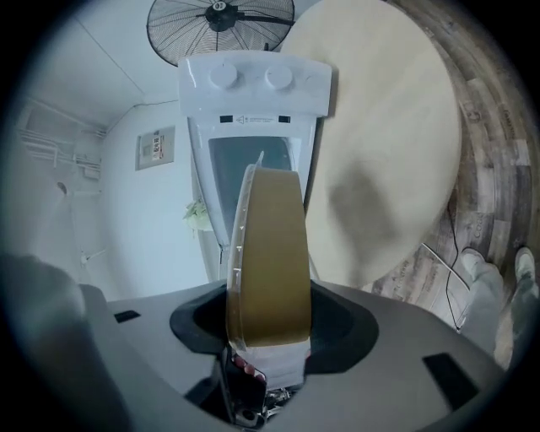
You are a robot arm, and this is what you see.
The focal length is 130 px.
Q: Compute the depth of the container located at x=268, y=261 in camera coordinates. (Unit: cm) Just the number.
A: 8.4
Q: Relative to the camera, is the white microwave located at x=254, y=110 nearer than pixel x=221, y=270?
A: Yes
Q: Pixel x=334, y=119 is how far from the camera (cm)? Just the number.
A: 18.8
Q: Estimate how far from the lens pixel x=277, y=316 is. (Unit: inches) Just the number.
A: 2.7
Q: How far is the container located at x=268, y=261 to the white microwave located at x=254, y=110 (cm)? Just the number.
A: 23.5
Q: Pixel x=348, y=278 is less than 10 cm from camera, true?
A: No
